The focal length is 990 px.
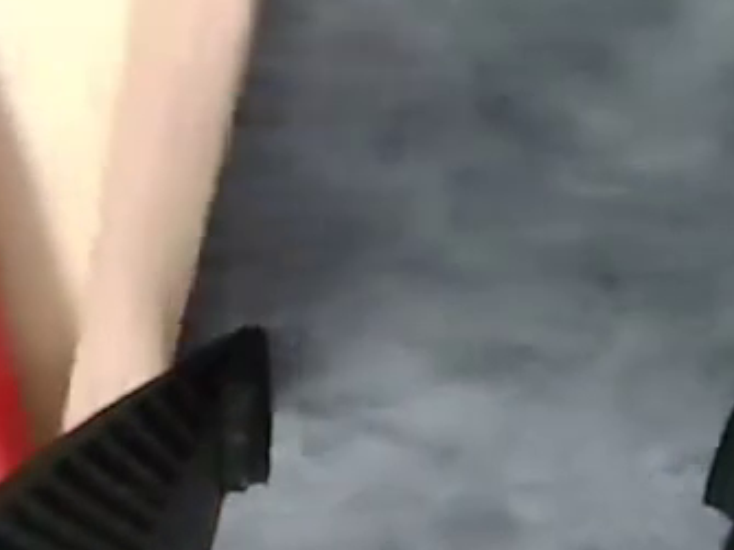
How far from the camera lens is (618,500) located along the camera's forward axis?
136 mm

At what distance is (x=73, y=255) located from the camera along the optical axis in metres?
0.115

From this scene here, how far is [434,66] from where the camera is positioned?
10.1 centimetres

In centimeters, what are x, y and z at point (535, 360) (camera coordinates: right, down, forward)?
(2.0, 1.0, 12.3)

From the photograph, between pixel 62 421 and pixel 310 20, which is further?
pixel 62 421

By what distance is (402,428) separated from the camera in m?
0.129

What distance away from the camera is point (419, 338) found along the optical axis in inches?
4.75

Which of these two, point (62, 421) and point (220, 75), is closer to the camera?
point (220, 75)

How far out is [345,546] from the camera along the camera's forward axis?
14.1cm

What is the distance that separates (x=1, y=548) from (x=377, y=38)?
0.059m

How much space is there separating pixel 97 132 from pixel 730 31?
6.6 centimetres

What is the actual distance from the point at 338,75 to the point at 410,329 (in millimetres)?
34

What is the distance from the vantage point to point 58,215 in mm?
112

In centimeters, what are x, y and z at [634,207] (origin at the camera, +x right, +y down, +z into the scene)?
(2.9, -0.7, 11.0)

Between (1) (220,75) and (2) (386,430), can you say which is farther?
(2) (386,430)

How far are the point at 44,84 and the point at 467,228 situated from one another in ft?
0.160

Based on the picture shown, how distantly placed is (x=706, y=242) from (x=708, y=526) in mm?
45

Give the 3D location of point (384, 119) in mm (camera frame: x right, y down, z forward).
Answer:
(2, -16, 104)

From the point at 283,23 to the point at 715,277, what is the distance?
56 mm

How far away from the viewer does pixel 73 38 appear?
100 mm

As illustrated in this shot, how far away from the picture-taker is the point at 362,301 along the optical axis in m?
0.118
